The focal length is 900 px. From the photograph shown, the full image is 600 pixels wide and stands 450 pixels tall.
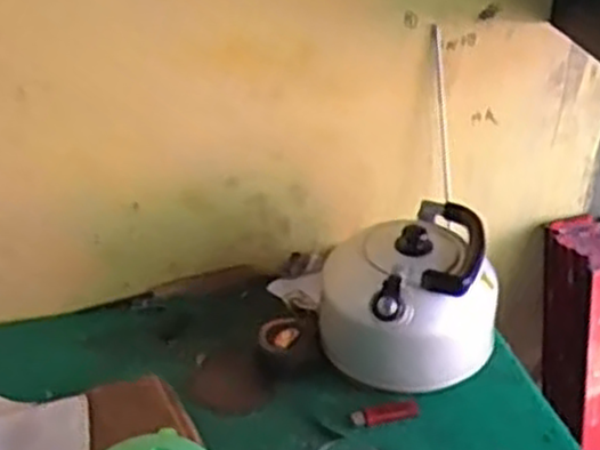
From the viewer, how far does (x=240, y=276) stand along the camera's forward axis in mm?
1266

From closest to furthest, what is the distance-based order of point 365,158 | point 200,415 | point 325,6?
point 200,415 < point 325,6 < point 365,158

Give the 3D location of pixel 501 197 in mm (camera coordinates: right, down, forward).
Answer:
(299, -42, 1329)

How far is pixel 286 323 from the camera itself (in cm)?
113.2

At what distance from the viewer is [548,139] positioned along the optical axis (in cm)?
130.8

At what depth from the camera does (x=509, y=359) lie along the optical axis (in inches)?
45.03

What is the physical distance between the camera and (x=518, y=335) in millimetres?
1447

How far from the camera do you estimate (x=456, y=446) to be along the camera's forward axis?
3.325 ft

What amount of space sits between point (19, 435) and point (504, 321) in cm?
77.5

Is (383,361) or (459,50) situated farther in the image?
(459,50)

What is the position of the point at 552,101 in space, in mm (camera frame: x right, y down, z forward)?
(361, -177, 1278)

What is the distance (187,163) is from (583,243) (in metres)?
0.597

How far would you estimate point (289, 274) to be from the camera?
1.276 metres

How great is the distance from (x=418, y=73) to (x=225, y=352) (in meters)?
0.445

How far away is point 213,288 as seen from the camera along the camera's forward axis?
1256 millimetres

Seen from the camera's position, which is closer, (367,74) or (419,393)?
(419,393)

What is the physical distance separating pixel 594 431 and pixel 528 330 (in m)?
0.192

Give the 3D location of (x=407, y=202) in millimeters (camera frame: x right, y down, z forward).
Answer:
(157, -32, 1310)

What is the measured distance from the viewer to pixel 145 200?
124.2 cm

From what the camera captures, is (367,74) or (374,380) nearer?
(374,380)

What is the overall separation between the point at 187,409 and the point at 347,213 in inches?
16.30

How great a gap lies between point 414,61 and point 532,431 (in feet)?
1.654

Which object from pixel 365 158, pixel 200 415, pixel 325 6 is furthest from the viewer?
pixel 365 158
